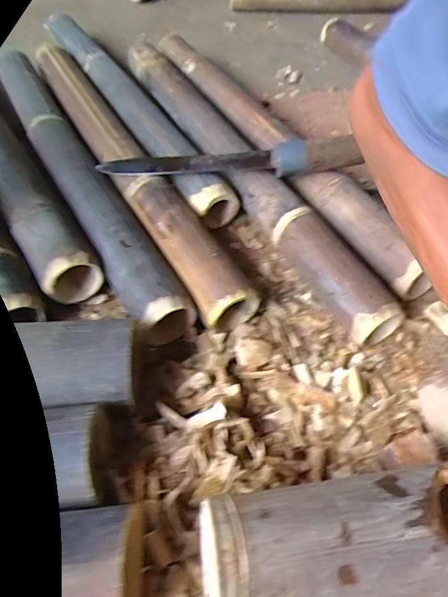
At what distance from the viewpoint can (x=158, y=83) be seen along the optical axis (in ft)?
2.331

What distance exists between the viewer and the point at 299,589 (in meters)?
0.247

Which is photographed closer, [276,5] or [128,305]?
[128,305]

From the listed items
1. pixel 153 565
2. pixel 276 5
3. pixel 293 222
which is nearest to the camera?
pixel 153 565

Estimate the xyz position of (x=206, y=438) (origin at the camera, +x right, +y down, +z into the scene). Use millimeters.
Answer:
(-14, 119, 380)

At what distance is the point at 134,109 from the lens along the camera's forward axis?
2.127 feet

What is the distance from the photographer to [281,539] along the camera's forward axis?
25.5 cm

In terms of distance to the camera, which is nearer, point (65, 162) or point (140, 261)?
point (140, 261)

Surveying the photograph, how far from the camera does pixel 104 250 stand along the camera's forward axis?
47.3 centimetres

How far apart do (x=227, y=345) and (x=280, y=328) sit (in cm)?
6.1

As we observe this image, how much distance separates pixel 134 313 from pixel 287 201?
0.215 m

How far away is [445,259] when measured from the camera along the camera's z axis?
0.229 meters

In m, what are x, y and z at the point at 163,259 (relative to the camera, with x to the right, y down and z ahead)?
(-0.063, -0.041, 0.467)

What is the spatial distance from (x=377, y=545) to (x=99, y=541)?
165mm

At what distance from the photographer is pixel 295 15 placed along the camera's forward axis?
1.006 m

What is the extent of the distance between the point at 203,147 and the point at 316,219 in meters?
0.212

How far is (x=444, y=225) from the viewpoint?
0.227 meters

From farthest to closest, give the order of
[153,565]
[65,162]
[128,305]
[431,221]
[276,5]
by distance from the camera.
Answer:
[276,5], [65,162], [128,305], [153,565], [431,221]

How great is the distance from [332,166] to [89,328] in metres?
0.333

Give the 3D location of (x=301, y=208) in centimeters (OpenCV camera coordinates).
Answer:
(8.6, -10.1, 49.5)

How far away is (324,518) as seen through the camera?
0.871 ft

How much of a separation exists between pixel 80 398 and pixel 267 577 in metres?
0.193
